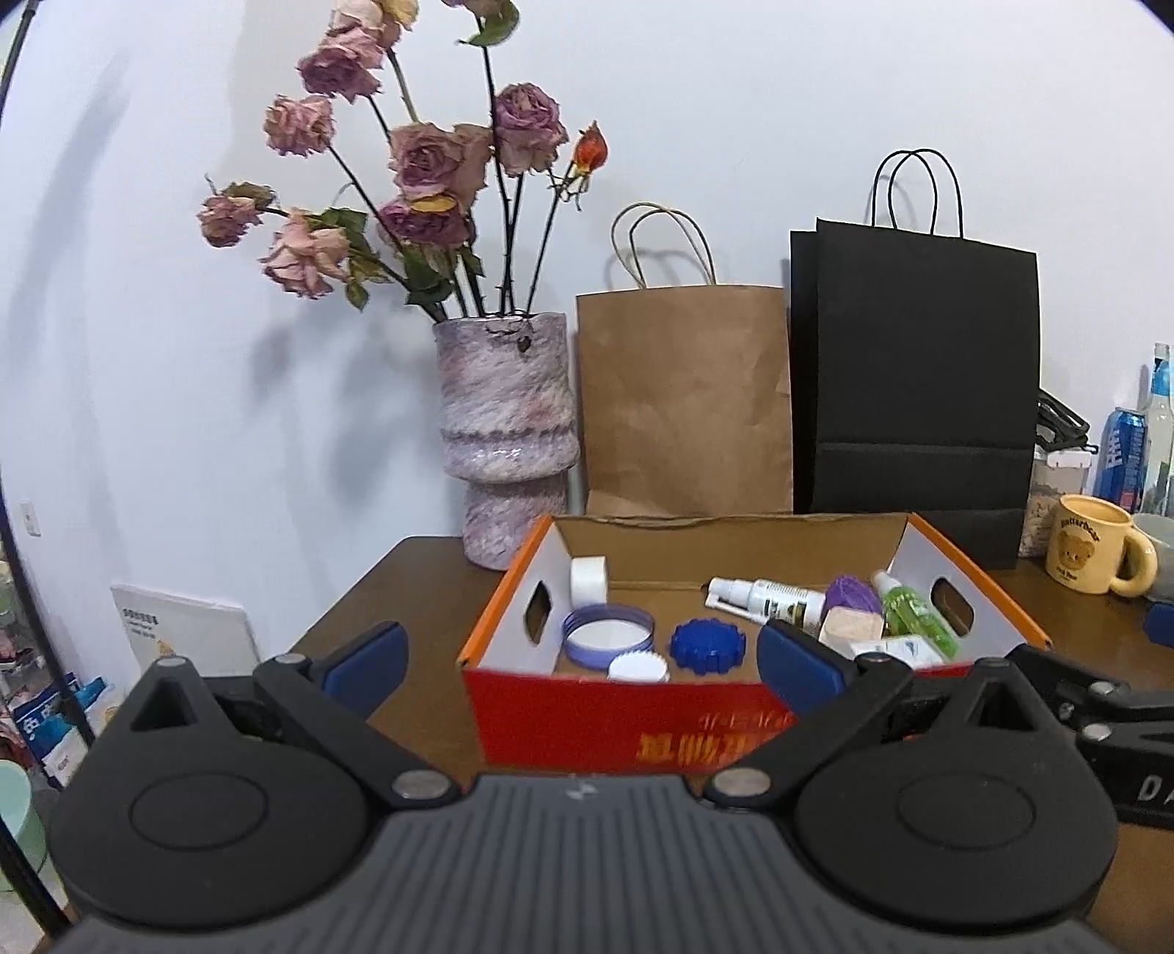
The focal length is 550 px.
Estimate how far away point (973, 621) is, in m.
0.300
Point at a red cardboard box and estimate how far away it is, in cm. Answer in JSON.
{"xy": [540, 710], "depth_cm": 25.9}
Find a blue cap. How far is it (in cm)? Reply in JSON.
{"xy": [706, 647], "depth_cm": 36.0}
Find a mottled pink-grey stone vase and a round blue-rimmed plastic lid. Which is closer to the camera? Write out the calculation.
Mottled pink-grey stone vase: pixel (507, 405), depth ≈ 46.7 cm
Round blue-rimmed plastic lid: pixel (596, 634), depth ≈ 39.8 cm
Comparison: 39.8 < 46.7
Closer: round blue-rimmed plastic lid
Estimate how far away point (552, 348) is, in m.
0.478
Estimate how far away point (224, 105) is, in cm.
50.9
